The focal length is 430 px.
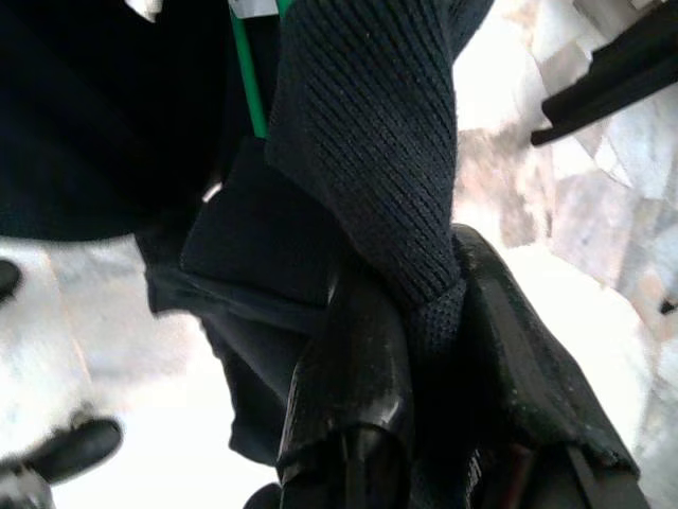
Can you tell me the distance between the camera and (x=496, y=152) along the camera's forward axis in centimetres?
103.7

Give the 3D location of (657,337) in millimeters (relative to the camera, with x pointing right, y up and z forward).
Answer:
(822, -223, 1106)

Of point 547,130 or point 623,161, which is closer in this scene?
point 547,130

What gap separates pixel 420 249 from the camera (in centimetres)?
6.1

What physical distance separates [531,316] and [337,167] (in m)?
0.04

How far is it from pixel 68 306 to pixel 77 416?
0.17 m

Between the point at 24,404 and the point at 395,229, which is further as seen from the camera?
the point at 24,404

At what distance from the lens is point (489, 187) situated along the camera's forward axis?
1.01 metres

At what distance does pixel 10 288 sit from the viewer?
65.5cm

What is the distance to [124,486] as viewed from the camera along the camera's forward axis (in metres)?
0.68

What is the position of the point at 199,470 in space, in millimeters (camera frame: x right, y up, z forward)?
(-234, -368, 720)

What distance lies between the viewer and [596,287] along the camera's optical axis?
1066 mm

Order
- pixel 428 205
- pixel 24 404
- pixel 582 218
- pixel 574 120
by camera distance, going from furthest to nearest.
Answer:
pixel 582 218 → pixel 574 120 → pixel 24 404 → pixel 428 205

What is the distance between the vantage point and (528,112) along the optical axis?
1.10 m

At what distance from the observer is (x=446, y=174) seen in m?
0.06

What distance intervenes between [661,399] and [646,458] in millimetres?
152

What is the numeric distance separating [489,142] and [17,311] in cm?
100.5

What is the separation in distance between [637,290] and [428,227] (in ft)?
4.28

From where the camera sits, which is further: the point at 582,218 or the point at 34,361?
the point at 582,218

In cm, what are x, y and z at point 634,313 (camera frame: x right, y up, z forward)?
(75.4, -15.8, 109.4)

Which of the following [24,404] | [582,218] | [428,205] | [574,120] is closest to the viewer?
[428,205]

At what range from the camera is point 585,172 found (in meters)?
1.13
